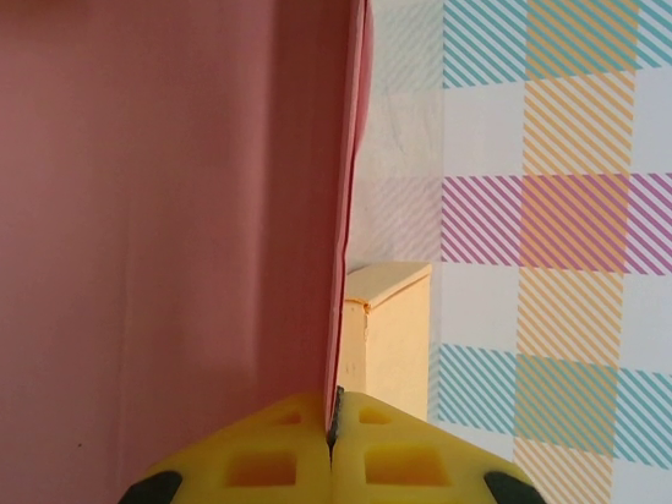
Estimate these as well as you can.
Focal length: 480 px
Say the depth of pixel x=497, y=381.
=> About 0.496 m
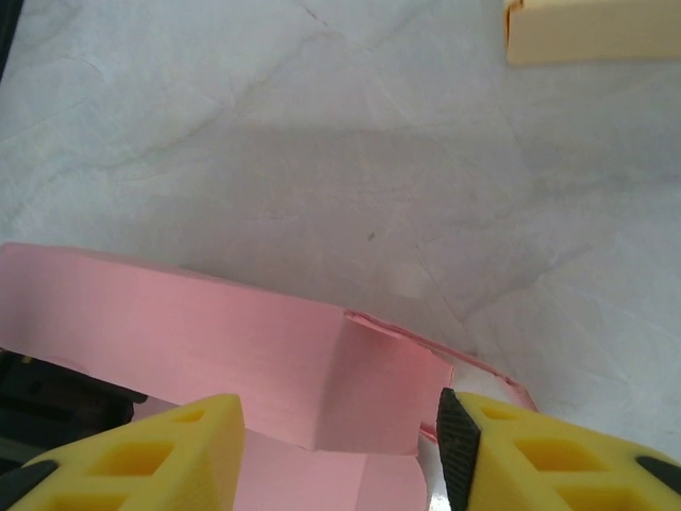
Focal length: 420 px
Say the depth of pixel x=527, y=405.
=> About 0.189 m
